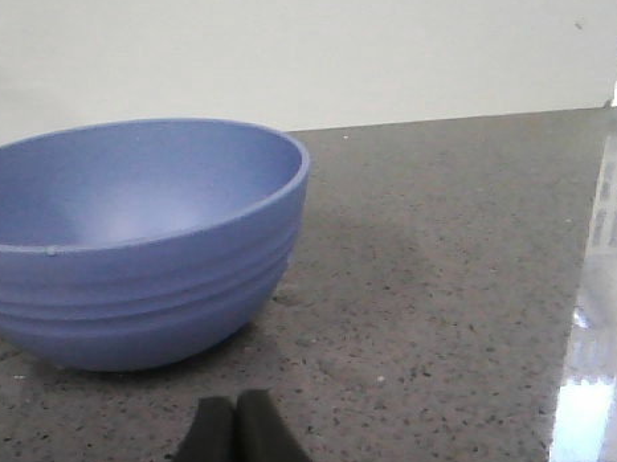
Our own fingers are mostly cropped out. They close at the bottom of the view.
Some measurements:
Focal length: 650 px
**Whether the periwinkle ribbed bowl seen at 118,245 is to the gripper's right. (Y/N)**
N

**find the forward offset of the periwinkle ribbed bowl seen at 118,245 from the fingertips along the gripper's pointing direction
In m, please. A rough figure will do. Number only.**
0.08

